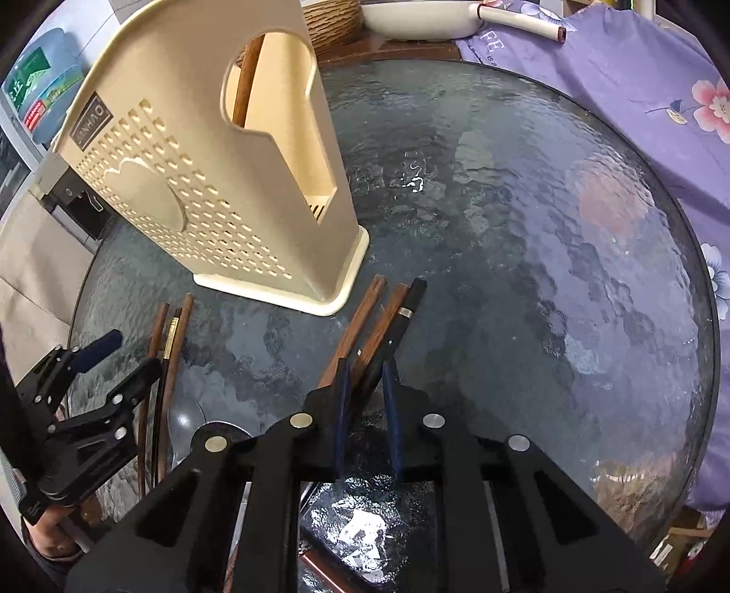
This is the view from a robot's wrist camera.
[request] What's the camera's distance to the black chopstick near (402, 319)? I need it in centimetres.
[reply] It's 14.4 centimetres away.
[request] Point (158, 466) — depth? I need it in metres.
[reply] Point (158, 466) sits about 0.122 metres away.
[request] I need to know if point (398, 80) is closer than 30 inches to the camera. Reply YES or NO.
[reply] YES.
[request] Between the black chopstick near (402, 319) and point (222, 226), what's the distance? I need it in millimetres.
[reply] I'd say 96 millimetres.
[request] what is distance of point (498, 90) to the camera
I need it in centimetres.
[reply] Looks like 26.0 centimetres.
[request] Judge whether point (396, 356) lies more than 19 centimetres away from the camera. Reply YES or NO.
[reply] NO.
